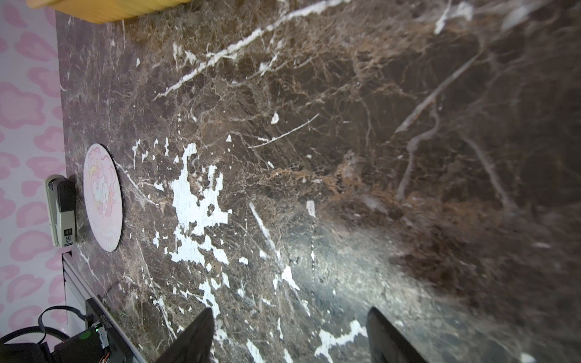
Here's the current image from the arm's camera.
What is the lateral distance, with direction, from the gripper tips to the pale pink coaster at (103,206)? 32.9 cm to the left.
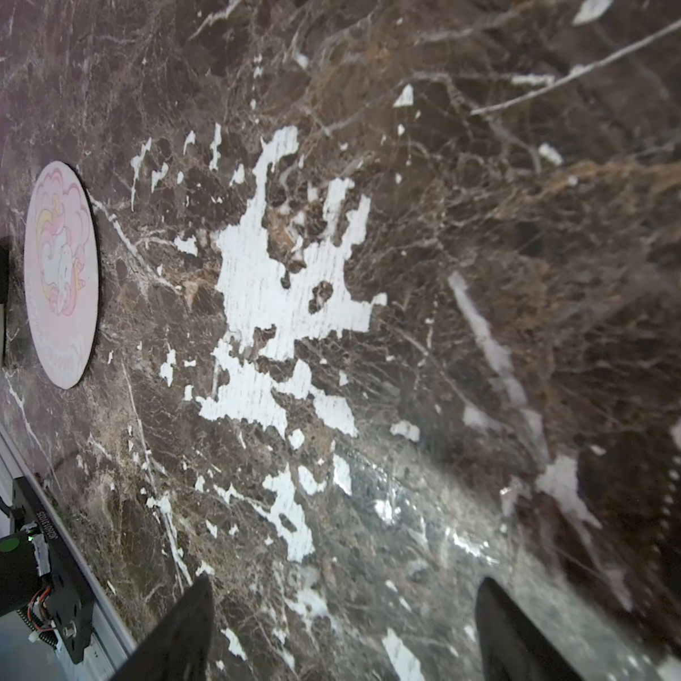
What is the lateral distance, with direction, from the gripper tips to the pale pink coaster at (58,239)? 24.4 cm to the left.
